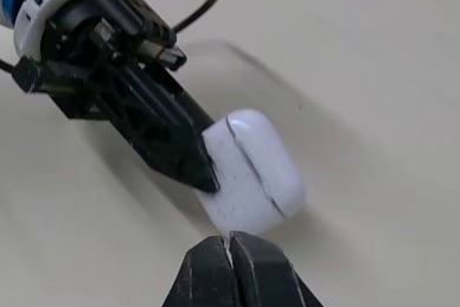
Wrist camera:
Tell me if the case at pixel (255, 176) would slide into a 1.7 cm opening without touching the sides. no
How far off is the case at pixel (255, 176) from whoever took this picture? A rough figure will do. 19 cm from the camera.
